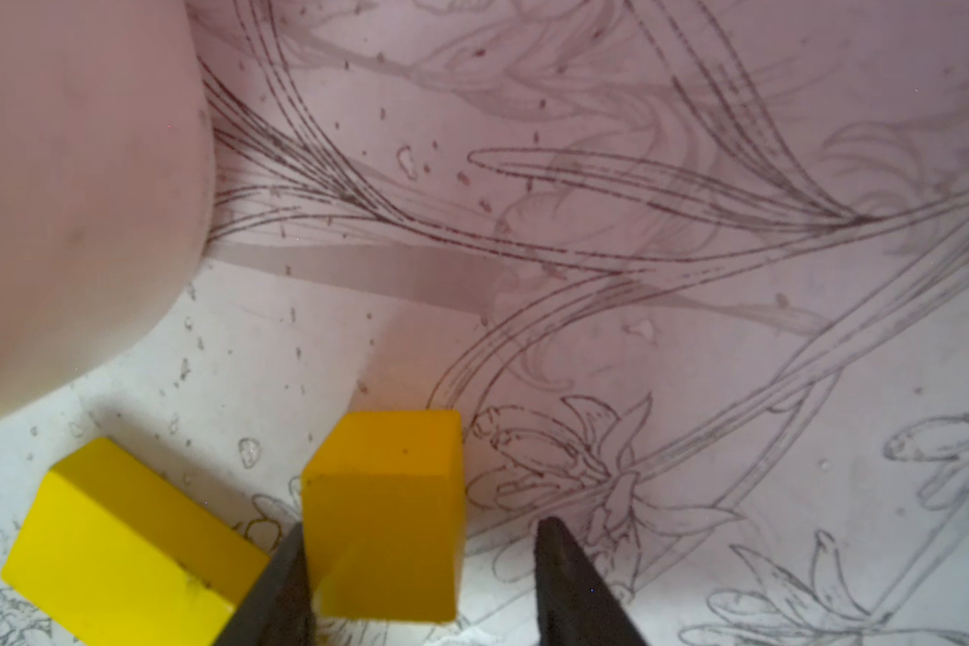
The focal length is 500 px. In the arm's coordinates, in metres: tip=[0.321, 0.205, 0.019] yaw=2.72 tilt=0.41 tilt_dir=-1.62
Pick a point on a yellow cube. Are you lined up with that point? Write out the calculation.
Yellow cube: at (380, 500)
Spot straight below the gripper: (427, 551)
Error right in the picture ≈ -0.006 m
Error up in the picture ≈ 0.017 m
Picture right, in the arm's axes = (cos(yaw), sin(yaw)) = (cos(2.72), sin(2.72)) = (-0.912, 0.409)
Picture up, in the arm's axes = (-sin(yaw), cos(yaw)) = (-0.409, -0.912)
Move = error right · picture right + error up · picture up = -0.006 · (-0.912, 0.409) + 0.017 · (-0.409, -0.912) = (-0.001, -0.018) m
Target = tip + move = (0.321, 0.205) + (-0.001, -0.018) = (0.320, 0.187) m
Distance to move = √((-0.001)² + (-0.018)²) = 0.018 m
Lined up (within 0.02 m)? 0.018 < 0.02, so yes
